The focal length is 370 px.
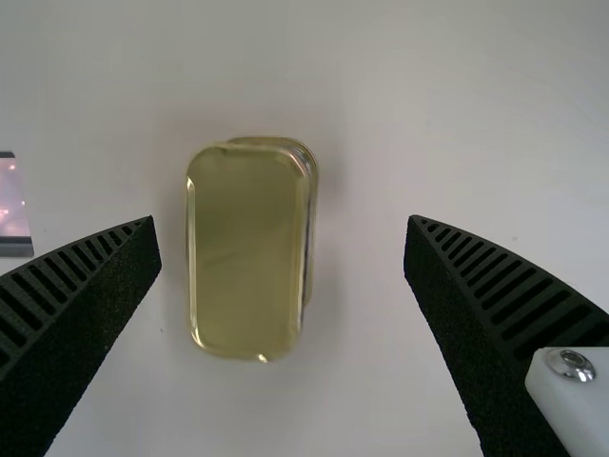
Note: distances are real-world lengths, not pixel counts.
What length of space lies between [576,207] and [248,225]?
0.549ft

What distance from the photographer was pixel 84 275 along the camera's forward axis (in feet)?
0.311

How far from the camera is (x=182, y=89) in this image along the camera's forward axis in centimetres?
18.4

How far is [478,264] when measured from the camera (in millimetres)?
97

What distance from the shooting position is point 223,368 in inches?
8.71

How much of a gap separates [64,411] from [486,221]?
0.191 m

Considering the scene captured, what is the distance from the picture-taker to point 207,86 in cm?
18.3

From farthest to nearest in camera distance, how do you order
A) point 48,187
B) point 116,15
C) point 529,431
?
1. point 48,187
2. point 116,15
3. point 529,431

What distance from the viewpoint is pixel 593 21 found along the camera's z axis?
0.555ft

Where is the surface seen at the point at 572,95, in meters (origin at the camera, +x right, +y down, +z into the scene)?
(0.129, -0.061, 0.177)

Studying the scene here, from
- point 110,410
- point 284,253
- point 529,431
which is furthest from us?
point 110,410

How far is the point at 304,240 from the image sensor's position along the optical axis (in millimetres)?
155

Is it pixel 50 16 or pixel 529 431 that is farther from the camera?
pixel 50 16

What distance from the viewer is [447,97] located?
0.179 m

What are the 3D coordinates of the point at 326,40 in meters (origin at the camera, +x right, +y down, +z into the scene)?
(0.011, -0.087, 0.176)

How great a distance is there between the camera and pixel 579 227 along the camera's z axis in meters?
0.192

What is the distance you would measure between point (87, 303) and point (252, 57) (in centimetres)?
13.6

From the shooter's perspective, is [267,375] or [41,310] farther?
[267,375]

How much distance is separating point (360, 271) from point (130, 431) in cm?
18.1

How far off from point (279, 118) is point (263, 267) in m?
0.077

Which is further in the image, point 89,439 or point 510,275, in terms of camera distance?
point 89,439

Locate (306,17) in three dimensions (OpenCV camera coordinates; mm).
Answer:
(1, -97, 174)

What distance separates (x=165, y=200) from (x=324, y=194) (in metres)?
0.085
